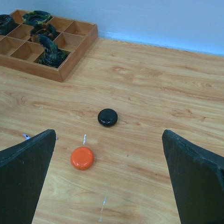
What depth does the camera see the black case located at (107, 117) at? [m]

Around 0.442 m.

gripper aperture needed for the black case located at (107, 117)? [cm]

Around 4.9 cm.

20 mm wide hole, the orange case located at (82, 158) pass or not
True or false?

False.

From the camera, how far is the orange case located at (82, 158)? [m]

Around 0.381 m.

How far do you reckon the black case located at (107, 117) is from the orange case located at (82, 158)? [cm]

Around 11.5 cm.

